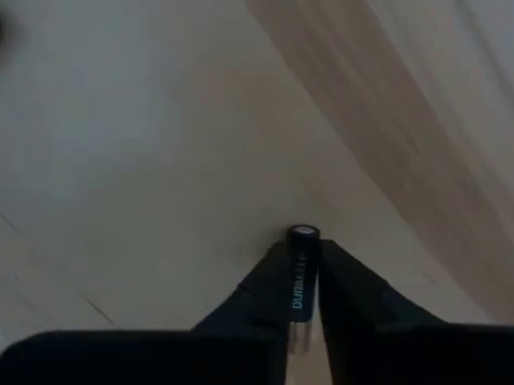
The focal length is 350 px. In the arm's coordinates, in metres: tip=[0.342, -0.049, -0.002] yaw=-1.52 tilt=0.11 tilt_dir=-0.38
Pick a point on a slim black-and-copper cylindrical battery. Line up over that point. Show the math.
Slim black-and-copper cylindrical battery: pixel (303, 234)
Spot straight below the gripper: (293, 246)
Offset right in the image ≈ 0.002 m
Offset up in the image ≈ 0.006 m
Image right, in the arm's axes = (cos(yaw), sin(yaw)) = (cos(-1.52), sin(-1.52)) = (0.051, -0.999)
Image up, in the arm's axes = (-sin(yaw), cos(yaw)) = (0.999, 0.051)
Move = offset right · image right + offset up · image up = 0.002 · (0.051, -0.999) + 0.006 · (0.999, 0.051) = (0.006, -0.002) m
Goal = tip + move = (0.342, -0.049) + (0.006, -0.002) = (0.348, -0.051) m
Distance to move = √(0.006² + (-0.002)²) = 0.006 m
Already lined up (within 0.02 m)? 0.006 < 0.02, so yes
